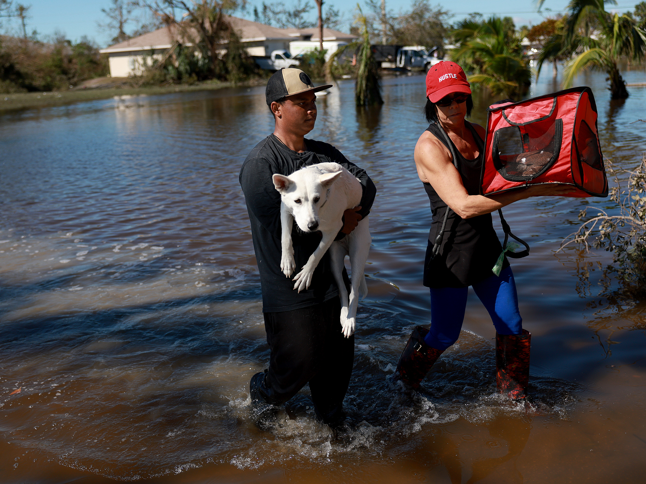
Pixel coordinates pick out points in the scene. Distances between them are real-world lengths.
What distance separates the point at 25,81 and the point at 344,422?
56.0 m

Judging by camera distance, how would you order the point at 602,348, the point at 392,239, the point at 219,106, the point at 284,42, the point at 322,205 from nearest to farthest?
1. the point at 322,205
2. the point at 602,348
3. the point at 392,239
4. the point at 219,106
5. the point at 284,42

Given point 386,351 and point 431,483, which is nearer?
point 431,483

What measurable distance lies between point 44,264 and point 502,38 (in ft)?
64.2

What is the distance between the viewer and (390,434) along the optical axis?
12.6 feet

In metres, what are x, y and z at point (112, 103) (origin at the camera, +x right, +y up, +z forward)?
(-14.60, 9.62, 37.50)

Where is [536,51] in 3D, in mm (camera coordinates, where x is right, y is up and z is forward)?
(20353, 18166, 52407)

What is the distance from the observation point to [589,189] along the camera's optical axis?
291 centimetres

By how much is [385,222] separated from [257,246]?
5503 millimetres

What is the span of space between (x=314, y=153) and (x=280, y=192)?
53 cm

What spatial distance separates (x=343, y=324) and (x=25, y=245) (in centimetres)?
723

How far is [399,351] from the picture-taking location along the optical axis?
16.5ft

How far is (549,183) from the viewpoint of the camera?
2942mm

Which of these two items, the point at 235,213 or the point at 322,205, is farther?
the point at 235,213

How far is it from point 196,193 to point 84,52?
2588 inches

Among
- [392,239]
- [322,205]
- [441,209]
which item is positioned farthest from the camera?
[392,239]

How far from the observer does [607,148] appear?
38.6ft

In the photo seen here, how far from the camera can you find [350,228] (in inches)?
127

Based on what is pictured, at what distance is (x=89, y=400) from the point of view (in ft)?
14.4

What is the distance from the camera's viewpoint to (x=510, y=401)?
155 inches

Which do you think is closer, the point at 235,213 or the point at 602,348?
the point at 602,348

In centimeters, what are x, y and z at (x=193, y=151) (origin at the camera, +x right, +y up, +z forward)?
(-398, 278, 1663)

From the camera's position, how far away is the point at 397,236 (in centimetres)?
794
